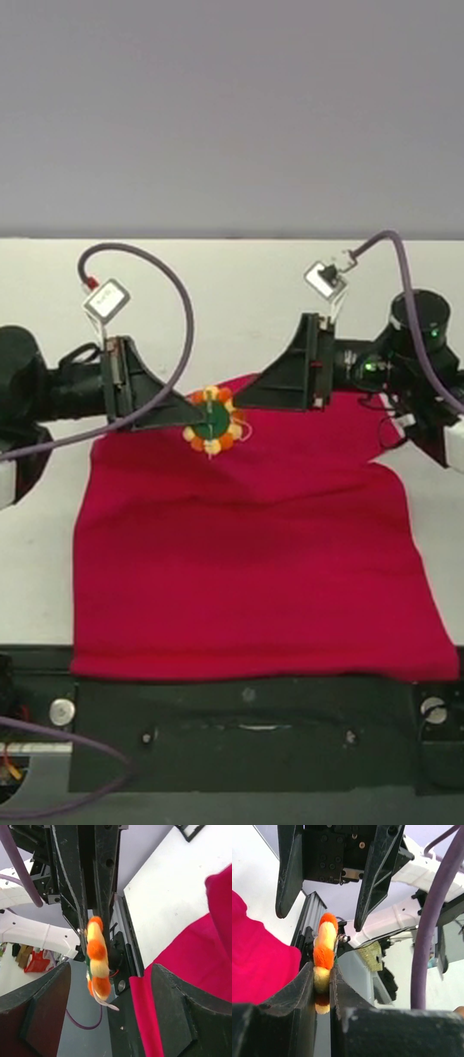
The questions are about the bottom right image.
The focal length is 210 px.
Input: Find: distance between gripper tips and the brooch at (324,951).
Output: 3.1 cm
